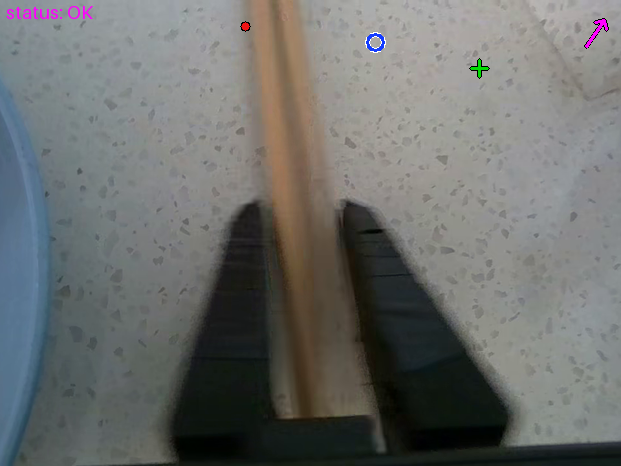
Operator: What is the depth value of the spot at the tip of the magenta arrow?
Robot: The spot at the tip of the magenta arrow sits about 15.5 centimeters away.
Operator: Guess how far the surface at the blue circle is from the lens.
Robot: That's 14.3 centimeters.
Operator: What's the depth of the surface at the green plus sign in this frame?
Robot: That's 14.8 centimeters.
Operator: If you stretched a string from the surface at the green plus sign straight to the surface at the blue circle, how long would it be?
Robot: Roughly 3.6 centimeters in a straight line.
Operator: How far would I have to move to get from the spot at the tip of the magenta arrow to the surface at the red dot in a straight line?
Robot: Looks like 12.4 centimeters.
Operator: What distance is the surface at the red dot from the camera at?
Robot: Looks like 13.0 centimeters.
